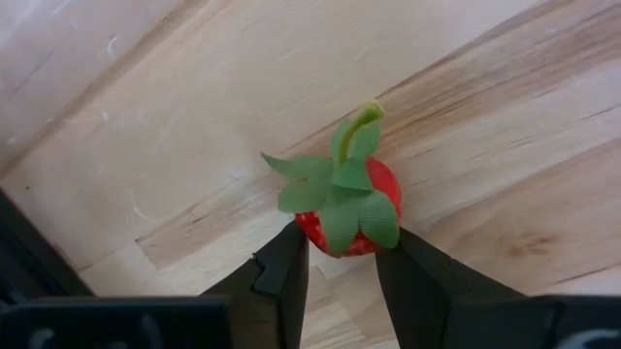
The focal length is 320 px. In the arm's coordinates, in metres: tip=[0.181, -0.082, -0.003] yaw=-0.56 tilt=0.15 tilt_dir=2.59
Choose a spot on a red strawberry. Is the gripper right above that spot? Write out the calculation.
Red strawberry: at (351, 218)
Where the gripper would land: (342, 232)
Offset right in the image ~ 0.004 m
Offset up in the image ~ 0.017 m
Image right, in the arm's axes = (cos(yaw), sin(yaw)) = (cos(-0.56), sin(-0.56)) = (0.847, -0.531)
Image up, in the arm's axes = (-sin(yaw), cos(yaw)) = (0.531, 0.847)
Move = offset right * image right + offset up * image up = 0.004 * (0.847, -0.531) + 0.017 * (0.531, 0.847) = (0.012, 0.012) m
Goal = tip + move = (0.181, -0.082) + (0.012, 0.012) = (0.193, -0.070) m
Length of the move = sqrt(0.012**2 + 0.012**2) = 0.017 m
Lined up (within 0.02 m)? 0.017 < 0.02, so yes
